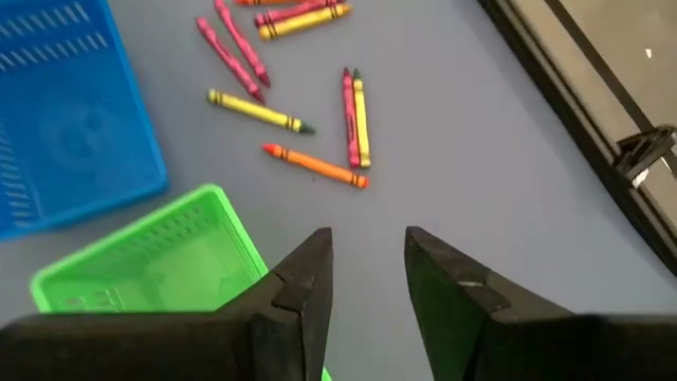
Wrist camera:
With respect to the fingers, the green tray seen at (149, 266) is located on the left.
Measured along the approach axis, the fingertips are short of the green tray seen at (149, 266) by 0.116 meters.
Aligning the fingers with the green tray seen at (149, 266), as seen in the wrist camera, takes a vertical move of 0.083 meters down.
